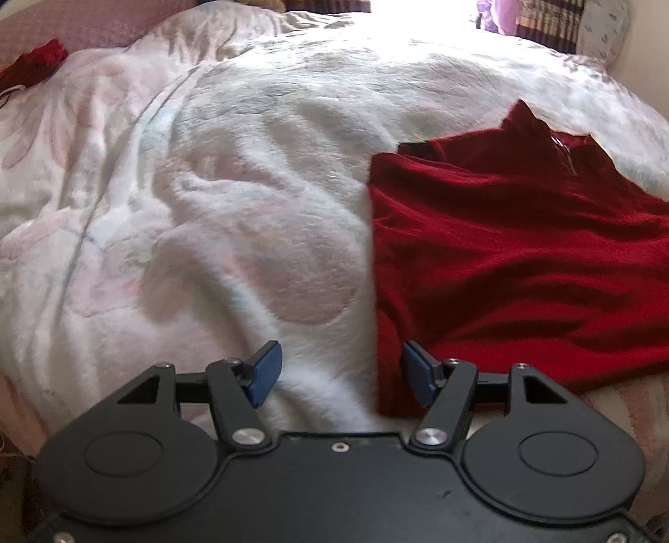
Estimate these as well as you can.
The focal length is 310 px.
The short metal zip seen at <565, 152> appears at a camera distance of 26 cm.
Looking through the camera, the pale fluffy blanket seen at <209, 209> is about 22 cm away.
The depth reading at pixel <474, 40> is 70 cm.
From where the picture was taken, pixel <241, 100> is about 39 cm away.
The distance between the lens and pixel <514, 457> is 5 cm.
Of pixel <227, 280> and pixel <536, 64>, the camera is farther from pixel <536, 64>.
